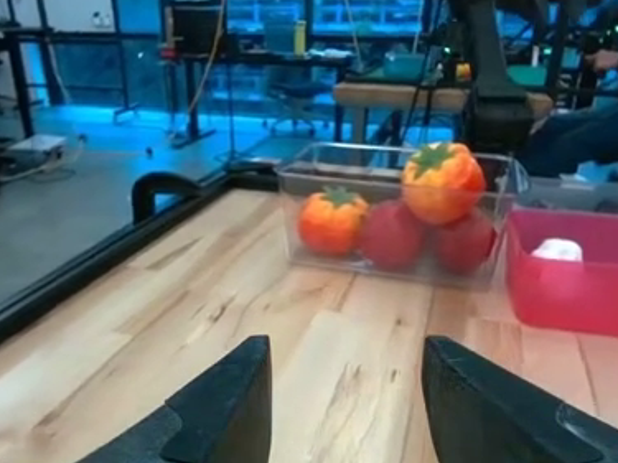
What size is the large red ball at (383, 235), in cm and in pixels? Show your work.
True size ≈ 6.2 cm
Edge pixels: (360, 235), (424, 235)
Size in the image = 424 - 360 = 64 px
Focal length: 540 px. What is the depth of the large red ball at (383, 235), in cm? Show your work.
Depth = focal length * true size / size in the image = 540 * 6.2 / 64 = 52.3 cm
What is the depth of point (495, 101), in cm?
66.6
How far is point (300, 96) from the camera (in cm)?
445.4
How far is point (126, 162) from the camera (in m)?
4.230
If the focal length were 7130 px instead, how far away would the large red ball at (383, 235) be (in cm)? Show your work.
Depth = focal length * true size / size in the image = 7130 * 6.2 / 64 = 690.7 cm
